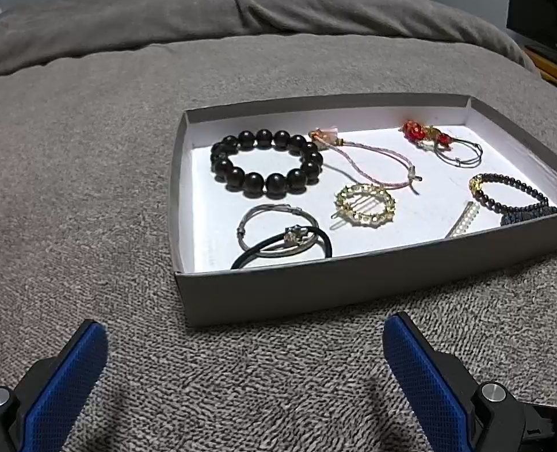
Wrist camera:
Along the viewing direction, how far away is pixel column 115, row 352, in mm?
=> Somewhere near 143 mm.
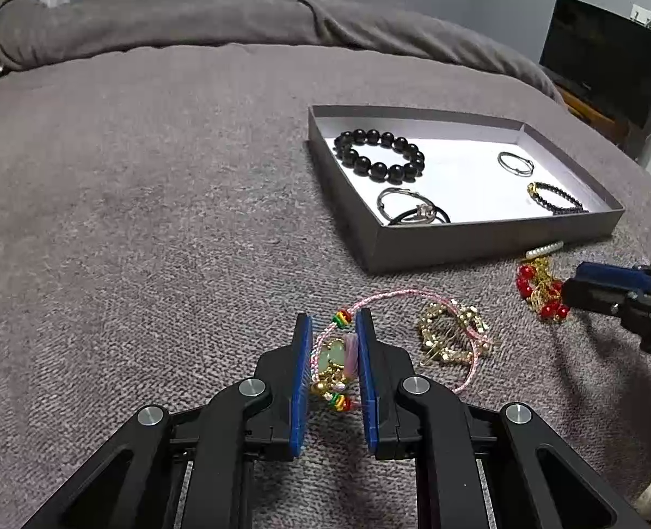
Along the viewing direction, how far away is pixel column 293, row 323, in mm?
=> Somewhere near 168 mm.
